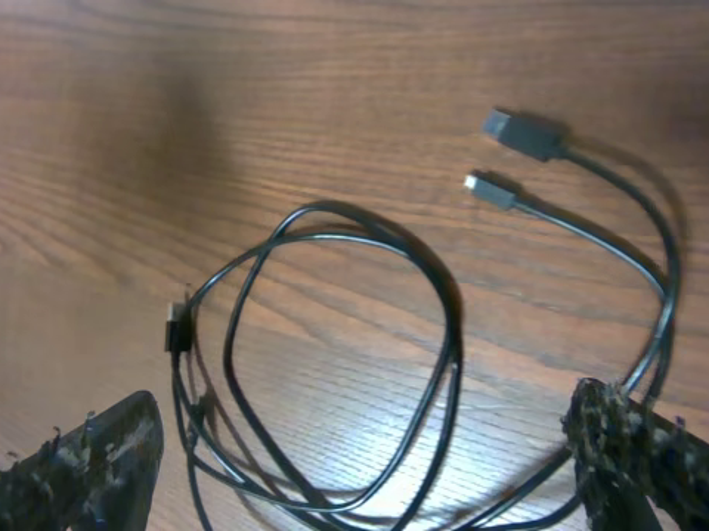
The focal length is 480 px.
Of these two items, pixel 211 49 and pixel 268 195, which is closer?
pixel 268 195

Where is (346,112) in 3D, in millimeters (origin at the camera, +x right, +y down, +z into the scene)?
(-5, -92, 287)

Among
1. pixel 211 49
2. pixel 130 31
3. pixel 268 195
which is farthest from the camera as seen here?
pixel 130 31

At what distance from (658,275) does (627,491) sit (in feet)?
0.530

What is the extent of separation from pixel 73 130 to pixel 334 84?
25.3 cm

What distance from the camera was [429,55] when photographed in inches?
10.50

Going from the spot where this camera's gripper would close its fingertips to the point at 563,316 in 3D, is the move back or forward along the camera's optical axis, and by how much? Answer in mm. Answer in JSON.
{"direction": "forward", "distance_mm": 132}

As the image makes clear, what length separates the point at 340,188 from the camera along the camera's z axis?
28.5 centimetres

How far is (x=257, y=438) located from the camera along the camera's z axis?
0.297m

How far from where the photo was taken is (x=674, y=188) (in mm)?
212

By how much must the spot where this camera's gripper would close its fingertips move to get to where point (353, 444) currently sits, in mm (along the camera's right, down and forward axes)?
(0, 66, 174)

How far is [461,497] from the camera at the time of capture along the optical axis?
241 millimetres

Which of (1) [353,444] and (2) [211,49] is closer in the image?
(1) [353,444]

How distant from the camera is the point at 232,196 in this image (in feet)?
1.052

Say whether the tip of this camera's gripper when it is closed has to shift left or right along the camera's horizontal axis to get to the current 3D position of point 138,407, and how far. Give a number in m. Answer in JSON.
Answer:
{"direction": "left", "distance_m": 0.039}

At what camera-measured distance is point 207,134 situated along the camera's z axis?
13.19 inches

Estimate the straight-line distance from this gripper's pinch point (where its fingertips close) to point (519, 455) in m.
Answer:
0.168

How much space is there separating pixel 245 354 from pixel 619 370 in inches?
8.24

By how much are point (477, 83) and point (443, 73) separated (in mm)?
21

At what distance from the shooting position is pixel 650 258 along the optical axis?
213 millimetres

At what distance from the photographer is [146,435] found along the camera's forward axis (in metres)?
0.092

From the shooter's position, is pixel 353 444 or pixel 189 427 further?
pixel 189 427

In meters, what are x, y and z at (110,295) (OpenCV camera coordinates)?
(-0.188, 0.023, 0.366)

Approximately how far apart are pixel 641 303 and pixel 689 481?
172 mm

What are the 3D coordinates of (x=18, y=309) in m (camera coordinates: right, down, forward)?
(-0.296, 0.038, 0.417)

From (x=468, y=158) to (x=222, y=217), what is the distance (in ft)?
0.548

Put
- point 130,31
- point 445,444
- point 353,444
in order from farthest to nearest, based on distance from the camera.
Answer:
point 130,31
point 353,444
point 445,444
